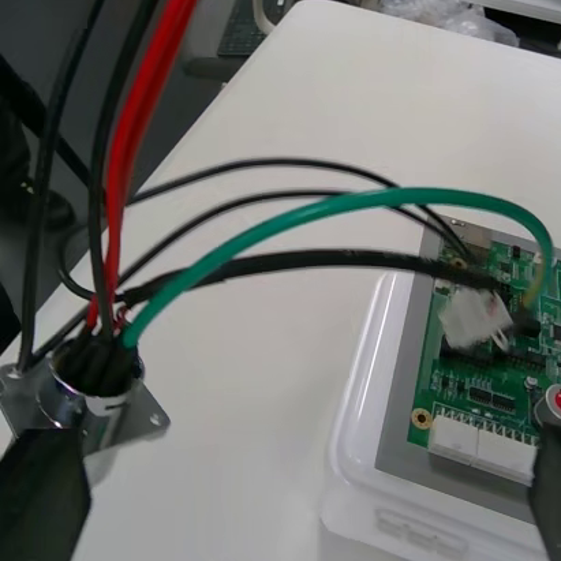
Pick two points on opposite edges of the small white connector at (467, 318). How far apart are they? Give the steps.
Real span ≈ 4.0 cm
Endpoints: (438, 318), (512, 320)
Apparent span = √((512 − 438)² + (320 − 318)²) = 74 px
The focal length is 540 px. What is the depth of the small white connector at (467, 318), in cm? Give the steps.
Distance = focal length × real span / apparent span = 540 × 4.0 / 74 = 29.2 cm
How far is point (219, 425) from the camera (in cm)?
37.1
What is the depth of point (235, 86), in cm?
68.6
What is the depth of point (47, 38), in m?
2.20
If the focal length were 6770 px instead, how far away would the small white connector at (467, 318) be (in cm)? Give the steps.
Distance = focal length × real span / apparent span = 6770 × 4.0 / 74 = 365.9 cm
